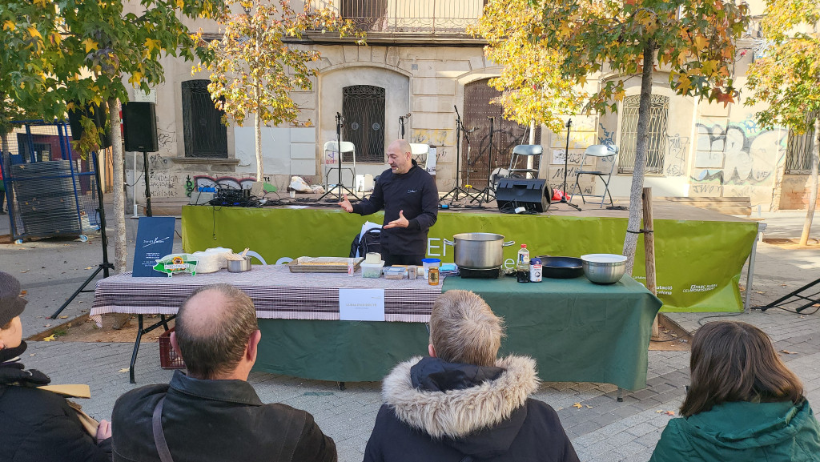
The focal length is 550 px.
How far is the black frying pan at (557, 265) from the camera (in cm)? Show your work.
Edges: (542, 266), (583, 268)
True size ≈ 32.3 cm
Size in the image = √((583 − 542)² + (268 − 266)²) = 41 px
Distance from the camera = focal length × true size ÷ size in the image = 550 × 32.3 ÷ 41 = 433.3 cm
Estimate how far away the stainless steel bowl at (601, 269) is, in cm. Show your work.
Edges: (581, 260), (627, 260)
True size ≈ 34.5 cm
Size in the image = 627 − 581 = 46 px
Distance from the camera = focal length × true size ÷ size in the image = 550 × 34.5 ÷ 46 = 412.5 cm
